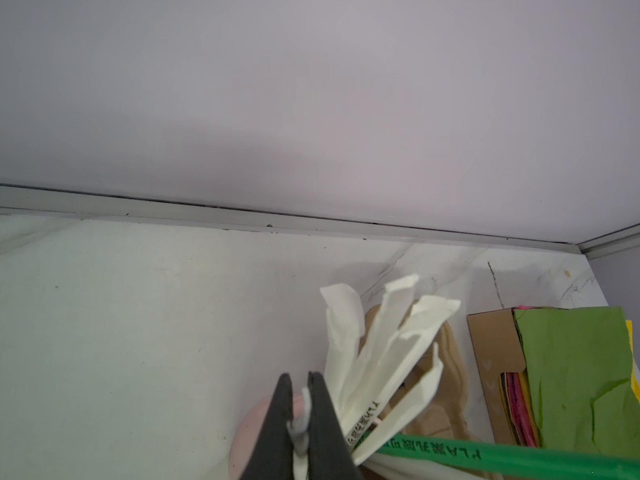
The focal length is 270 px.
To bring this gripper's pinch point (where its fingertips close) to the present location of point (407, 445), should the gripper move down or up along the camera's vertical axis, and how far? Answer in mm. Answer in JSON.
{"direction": "down", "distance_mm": 55}

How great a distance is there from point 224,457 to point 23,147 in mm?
284

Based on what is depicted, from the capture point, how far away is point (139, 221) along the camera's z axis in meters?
0.255

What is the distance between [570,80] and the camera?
21.0cm

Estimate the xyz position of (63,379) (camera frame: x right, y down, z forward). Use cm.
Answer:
(-19.4, 9.9, 19.2)

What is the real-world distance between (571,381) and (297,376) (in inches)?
12.58

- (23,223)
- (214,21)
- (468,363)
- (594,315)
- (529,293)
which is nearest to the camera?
(214,21)

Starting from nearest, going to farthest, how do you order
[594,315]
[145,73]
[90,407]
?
[145,73], [90,407], [594,315]

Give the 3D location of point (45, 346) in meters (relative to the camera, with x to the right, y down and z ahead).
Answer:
(-0.211, 0.077, 0.194)

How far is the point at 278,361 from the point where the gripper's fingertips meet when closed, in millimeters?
178

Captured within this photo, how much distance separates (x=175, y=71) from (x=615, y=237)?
0.762 m

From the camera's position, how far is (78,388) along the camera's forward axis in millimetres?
194

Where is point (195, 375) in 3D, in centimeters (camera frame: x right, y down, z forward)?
(-10.8, 10.9, 22.8)

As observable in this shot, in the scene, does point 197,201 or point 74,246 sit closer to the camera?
point 74,246

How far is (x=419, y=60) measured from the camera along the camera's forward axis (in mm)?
179

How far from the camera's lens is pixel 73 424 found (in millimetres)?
186

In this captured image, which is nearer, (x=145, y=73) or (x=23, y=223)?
(x=145, y=73)

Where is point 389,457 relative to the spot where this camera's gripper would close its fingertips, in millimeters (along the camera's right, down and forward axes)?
(47, 68, 66)

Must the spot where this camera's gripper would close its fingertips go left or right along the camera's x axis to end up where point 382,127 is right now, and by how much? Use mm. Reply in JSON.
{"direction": "right", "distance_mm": 59}

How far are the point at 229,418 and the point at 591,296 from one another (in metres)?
0.617

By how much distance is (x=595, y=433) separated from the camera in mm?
323

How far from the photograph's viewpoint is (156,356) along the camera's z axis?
221 mm

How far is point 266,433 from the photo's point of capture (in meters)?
0.068

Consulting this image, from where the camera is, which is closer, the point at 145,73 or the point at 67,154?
the point at 145,73

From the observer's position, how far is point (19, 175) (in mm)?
226

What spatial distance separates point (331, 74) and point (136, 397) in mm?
270

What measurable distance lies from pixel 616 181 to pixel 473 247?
17.1cm
